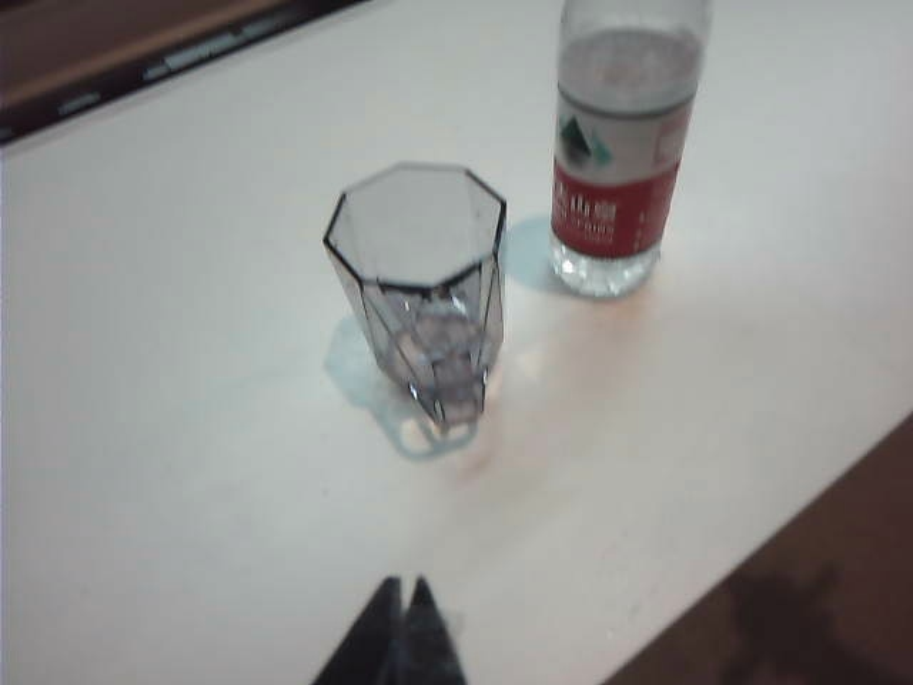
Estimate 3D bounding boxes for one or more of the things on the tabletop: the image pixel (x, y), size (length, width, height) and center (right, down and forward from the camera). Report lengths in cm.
clear drinking glass: [414, 249], [7.8, 7.7, 10.1], [-1.2, -2.1, 31.8] cm

